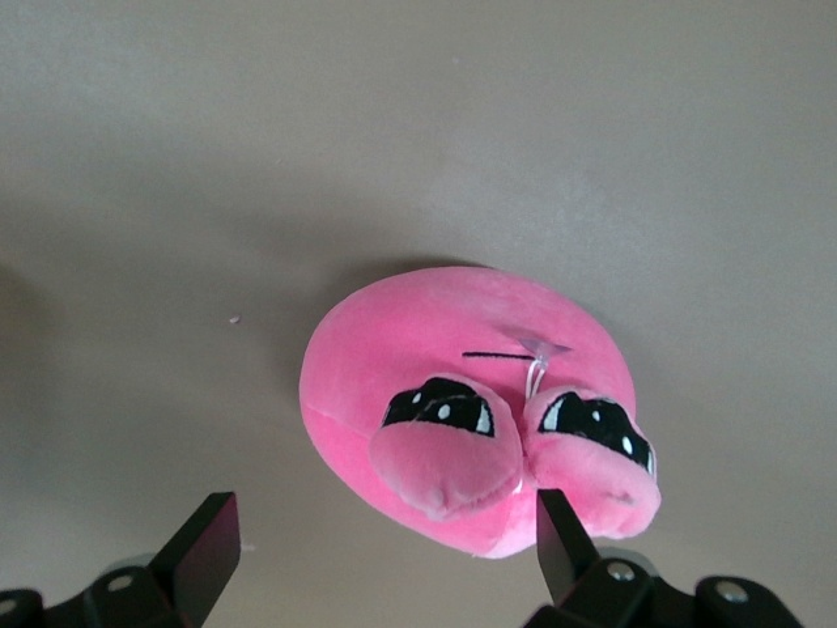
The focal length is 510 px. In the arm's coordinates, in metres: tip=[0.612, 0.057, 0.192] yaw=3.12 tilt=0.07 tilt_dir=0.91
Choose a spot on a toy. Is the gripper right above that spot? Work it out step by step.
Toy: pixel (458, 366)
Spot straight below the gripper: (391, 481)
Gap right in the picture ~ 0.025 m
Gap up in the picture ~ 0.028 m
Picture right, in the arm's axes = (cos(yaw), sin(yaw)) = (cos(3.12), sin(3.12)) = (-1.000, 0.022)
Picture up, in the arm's axes = (-sin(yaw), cos(yaw)) = (-0.022, -1.000)
Move = gap right * picture right + gap up * picture up = 0.025 * (-1.000, 0.022) + 0.028 * (-0.022, -1.000) = (-0.026, -0.027) m
Target = tip + move = (0.612, 0.057) + (-0.026, -0.027) = (0.586, 0.030) m
Length of the move = sqrt((-0.026)**2 + (-0.027)**2) = 0.037 m
Lined up (within 0.02 m)? 0.037 >= 0.02, so no
